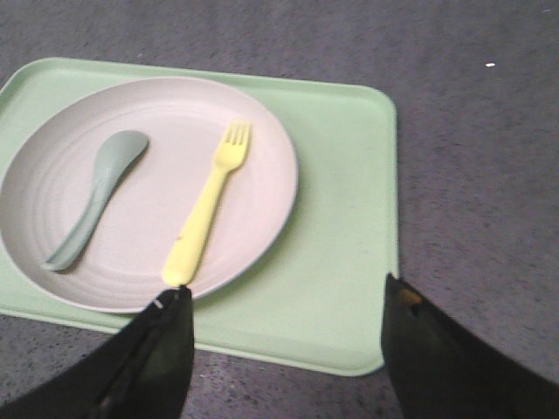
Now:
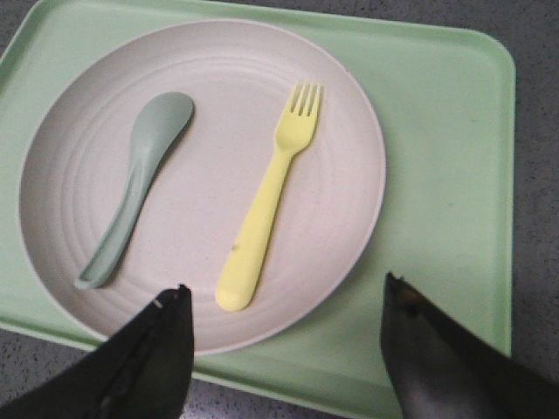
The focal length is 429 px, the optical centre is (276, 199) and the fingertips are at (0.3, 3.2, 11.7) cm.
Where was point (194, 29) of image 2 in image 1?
[150, 84]
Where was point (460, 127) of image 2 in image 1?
[358, 153]
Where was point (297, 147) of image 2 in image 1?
[231, 167]
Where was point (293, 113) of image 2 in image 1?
[228, 143]
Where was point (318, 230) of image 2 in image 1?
[249, 225]
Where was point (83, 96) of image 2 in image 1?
[55, 133]
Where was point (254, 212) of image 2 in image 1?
[195, 212]
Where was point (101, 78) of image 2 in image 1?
[71, 120]
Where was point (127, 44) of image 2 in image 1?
[95, 94]
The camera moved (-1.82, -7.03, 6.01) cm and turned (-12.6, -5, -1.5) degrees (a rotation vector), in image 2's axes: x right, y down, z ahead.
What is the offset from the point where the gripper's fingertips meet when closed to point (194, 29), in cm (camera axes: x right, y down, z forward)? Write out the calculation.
In image 1: (150, 84)
Lens distortion: small
Corrected for the turn = (150, 84) rotated by (12.6, 5, 1.5) degrees = (185, -24)
Disparity in y = -24 - 29 = -53 px
Pixels from centre = -24 - 199 = -223 px
Depth = (focal length * move down - pixels from centre * move ahead) / disparity = (429 * (-7.03) - (-223) * 6.01) / (-53) = (-3015.87 - (-1340.23)) / (-53) = -1675.64 / (-53) = 31.6 cm
Right of the camera = (x - centre x) * depth / focal length = (194 - 276) * 31.6 / 429 = -6.0 cm
Down from the camera = (y - centre y) * depth / focal length = (29 - 199) * 31.6 / 429 = -12.5 cm
From the fingertips = (right, down, depth) - fingertips = (-6.0, -12.5, 31.6) - (0.3, 3.2, 11.7) = (-6.3, -15.7, 19.9) cm
Between the fingers? no
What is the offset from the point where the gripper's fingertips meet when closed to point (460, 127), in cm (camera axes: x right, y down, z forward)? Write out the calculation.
In image 1: (358, 153)
Lens distortion: small
Corrected for the turn = (358, 153) rotated by (12.6, 5, 1.5) degrees = (405, 54)
Disparity in y = 54 - 127 = -73 px
Pixels from centre = 54 - 199 = -145 px
Depth = (focal length * move down - pixels from centre * move ahead) / disparity = (429 * (-7.03) - (-145) * 6.01) / (-73) = (-3015.87 - (-871.45)) / (-73) = -2144.42 / (-73) = 29.4 cm
Right of the camera ≈ 12.5 cm
Down from the camera ≈ -4.9 cm
From the fingertips = (right, down, depth) - fingertips = (12.5, -4.9, 29.4) - (0.3, 3.2, 11.7) = (12.2, -8.1, 17.7) cm
Between the fingers? no
